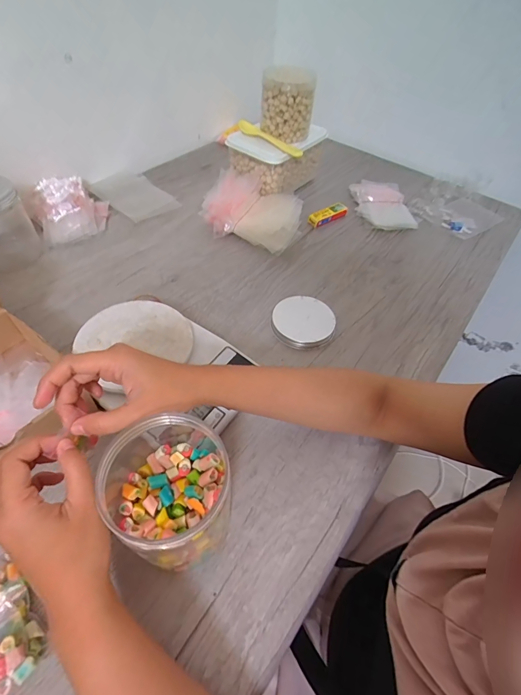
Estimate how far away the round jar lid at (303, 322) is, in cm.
49.5
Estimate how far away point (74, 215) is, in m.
0.570
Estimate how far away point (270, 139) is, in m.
0.626
